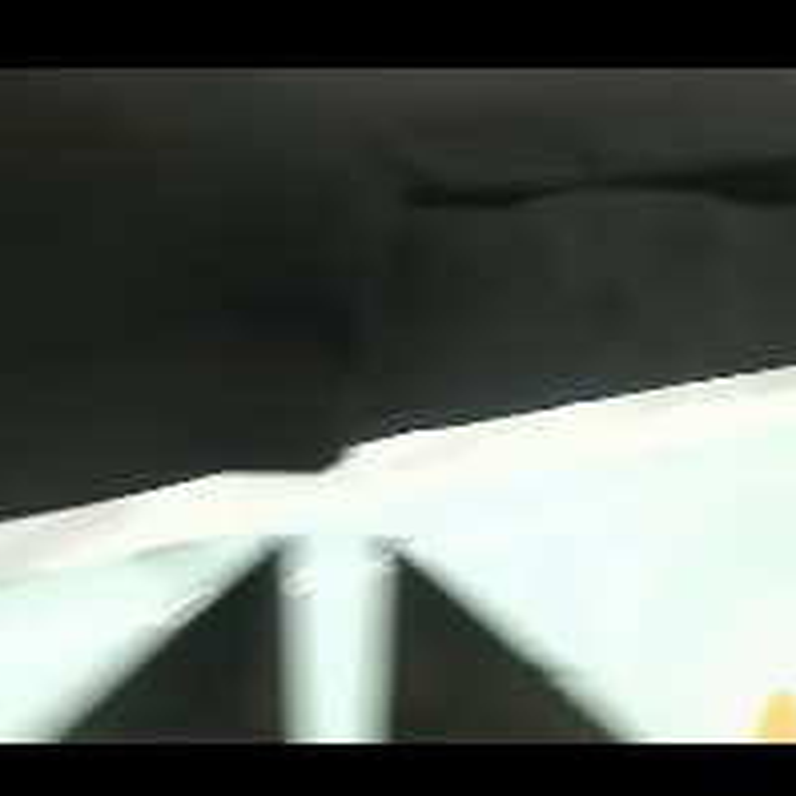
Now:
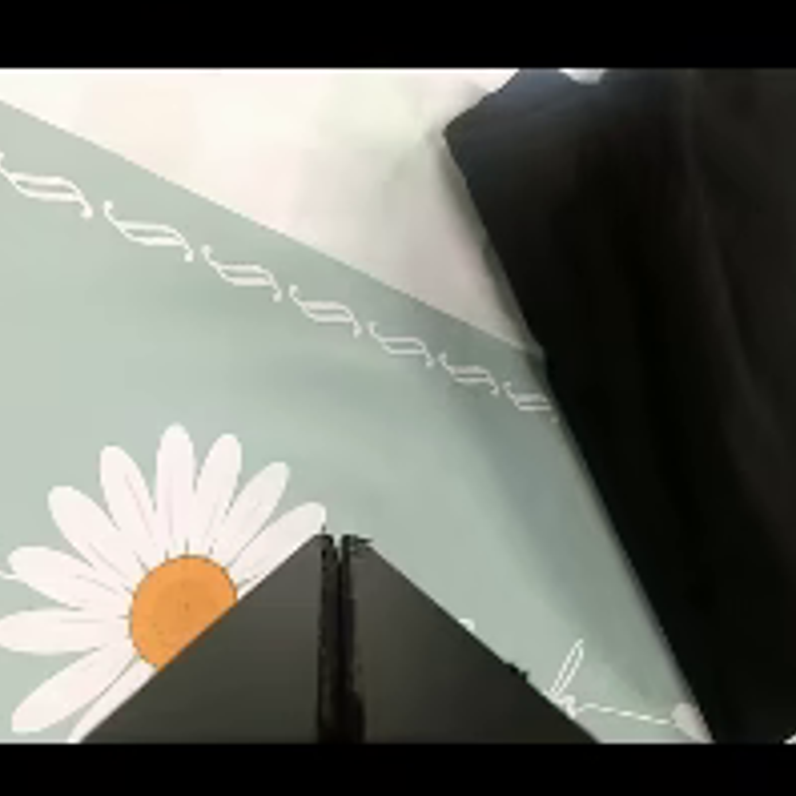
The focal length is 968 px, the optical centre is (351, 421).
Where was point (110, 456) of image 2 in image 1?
out of view
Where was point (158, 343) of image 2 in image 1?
out of view
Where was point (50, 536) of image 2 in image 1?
out of view
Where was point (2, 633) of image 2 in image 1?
out of view
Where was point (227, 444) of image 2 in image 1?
out of view
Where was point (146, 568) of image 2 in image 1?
out of view
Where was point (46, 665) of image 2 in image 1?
out of view
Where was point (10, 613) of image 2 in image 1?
out of view
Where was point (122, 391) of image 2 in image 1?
out of view
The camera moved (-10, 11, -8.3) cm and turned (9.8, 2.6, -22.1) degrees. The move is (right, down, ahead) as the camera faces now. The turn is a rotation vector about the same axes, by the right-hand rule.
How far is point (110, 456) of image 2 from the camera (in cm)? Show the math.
Same point in image 1: out of view, so can't triangulate
Estimated depth ≈ 29.6 cm
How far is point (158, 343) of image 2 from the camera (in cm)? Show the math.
Same point in image 1: out of view, so can't triangulate
Estimated depth ≈ 30.5 cm
